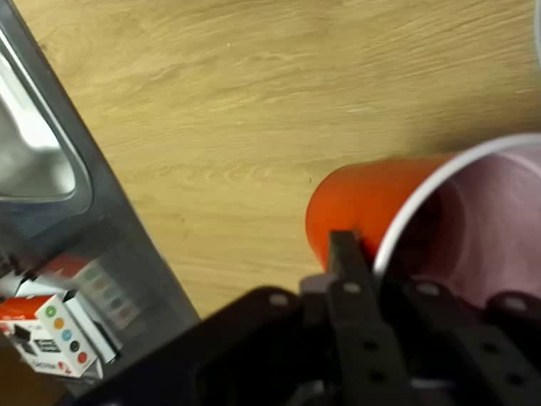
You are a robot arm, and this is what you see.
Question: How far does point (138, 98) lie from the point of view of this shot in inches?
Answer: Point (138, 98) sits about 20.3 inches away.

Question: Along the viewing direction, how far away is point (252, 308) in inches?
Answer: The camera is 4.5 inches from point (252, 308).

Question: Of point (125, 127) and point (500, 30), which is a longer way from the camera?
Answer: Point (125, 127), it's more distant.

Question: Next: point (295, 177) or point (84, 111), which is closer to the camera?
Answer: I'd say point (295, 177).

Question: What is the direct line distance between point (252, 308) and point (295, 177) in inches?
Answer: They're about 14.2 inches apart.

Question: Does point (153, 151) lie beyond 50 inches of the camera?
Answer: nope

